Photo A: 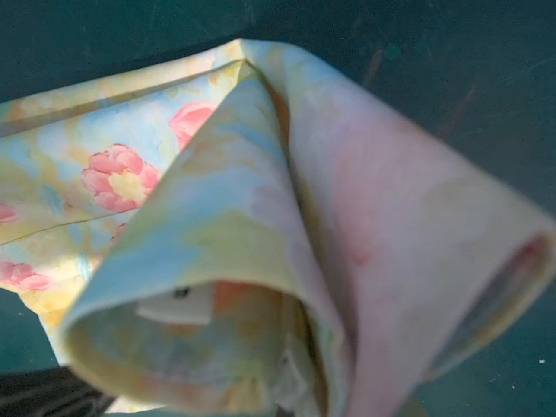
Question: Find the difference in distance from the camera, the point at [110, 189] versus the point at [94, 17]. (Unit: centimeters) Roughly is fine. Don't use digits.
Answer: Three centimetres.

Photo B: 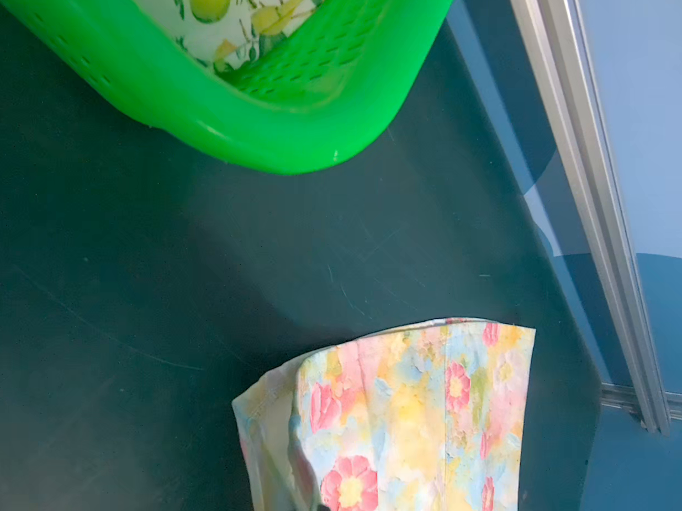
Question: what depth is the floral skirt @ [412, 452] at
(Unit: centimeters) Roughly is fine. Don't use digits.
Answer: Twenty-five centimetres.

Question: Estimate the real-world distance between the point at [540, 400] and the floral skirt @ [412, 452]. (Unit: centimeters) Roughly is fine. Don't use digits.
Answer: Thirty-four centimetres.

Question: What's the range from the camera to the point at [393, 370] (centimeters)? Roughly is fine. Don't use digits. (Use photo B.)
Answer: Twenty-five centimetres.

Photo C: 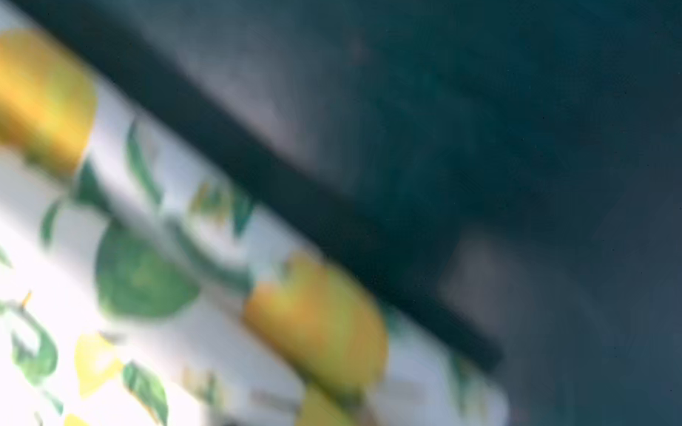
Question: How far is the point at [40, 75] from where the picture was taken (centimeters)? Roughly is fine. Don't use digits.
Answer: Seven centimetres.

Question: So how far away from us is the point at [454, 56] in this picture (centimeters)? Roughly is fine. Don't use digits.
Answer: Seven centimetres.

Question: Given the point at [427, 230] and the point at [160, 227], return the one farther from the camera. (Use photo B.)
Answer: The point at [427, 230].

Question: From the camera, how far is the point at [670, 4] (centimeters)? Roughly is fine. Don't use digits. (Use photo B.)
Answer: Twenty-nine centimetres.

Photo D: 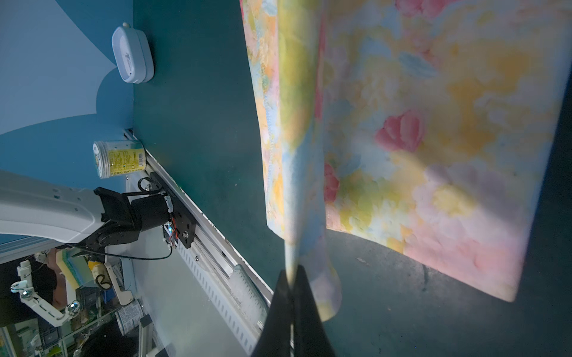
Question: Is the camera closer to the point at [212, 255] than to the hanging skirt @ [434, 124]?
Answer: Nope.

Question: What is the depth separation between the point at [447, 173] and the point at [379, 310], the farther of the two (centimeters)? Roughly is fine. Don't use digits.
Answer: Five centimetres.

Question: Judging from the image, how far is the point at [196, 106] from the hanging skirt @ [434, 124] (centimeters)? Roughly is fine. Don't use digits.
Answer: Thirty-three centimetres.

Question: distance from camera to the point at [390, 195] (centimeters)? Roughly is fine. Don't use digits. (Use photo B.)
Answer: Twenty-eight centimetres.

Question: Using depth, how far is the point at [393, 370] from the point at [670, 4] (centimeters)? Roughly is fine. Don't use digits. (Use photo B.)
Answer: Thirty centimetres.

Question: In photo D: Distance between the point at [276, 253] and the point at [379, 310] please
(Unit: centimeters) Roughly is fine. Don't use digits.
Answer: Thirteen centimetres.

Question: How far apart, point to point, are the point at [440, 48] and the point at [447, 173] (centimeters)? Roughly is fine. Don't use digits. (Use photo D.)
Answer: Eight centimetres.

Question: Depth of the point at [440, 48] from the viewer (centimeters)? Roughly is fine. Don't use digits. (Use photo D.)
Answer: Thirteen centimetres.

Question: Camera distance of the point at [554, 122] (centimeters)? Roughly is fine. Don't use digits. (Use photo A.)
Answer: Fourteen centimetres.

